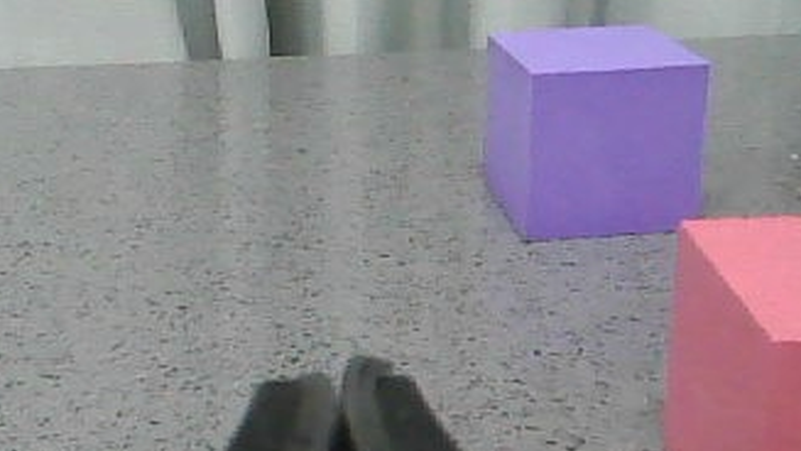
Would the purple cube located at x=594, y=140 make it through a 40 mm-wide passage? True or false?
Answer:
false
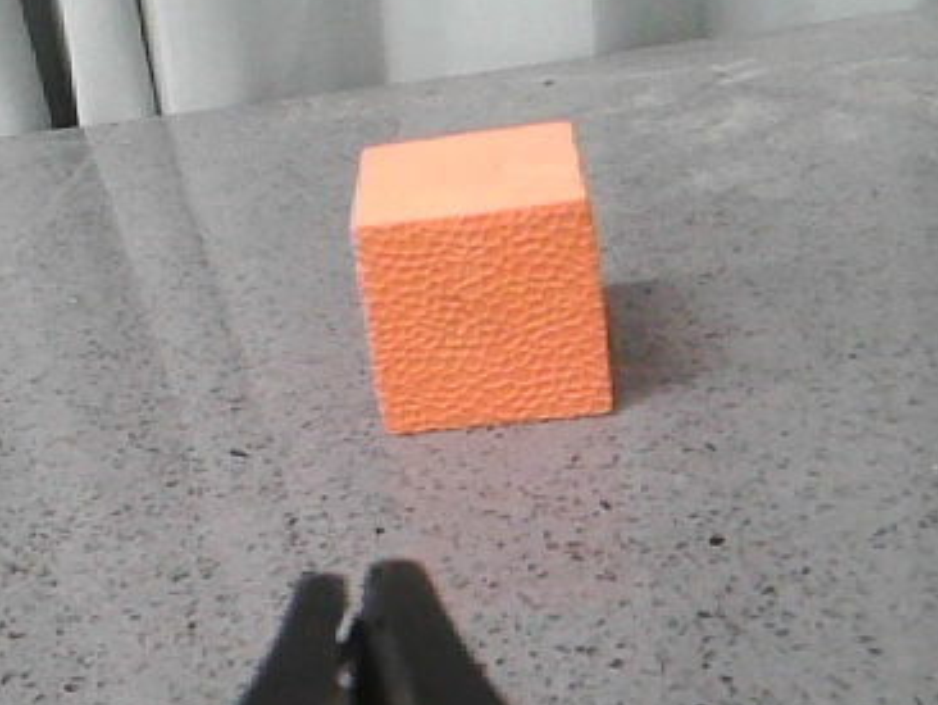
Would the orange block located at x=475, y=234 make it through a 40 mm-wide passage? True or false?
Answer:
false
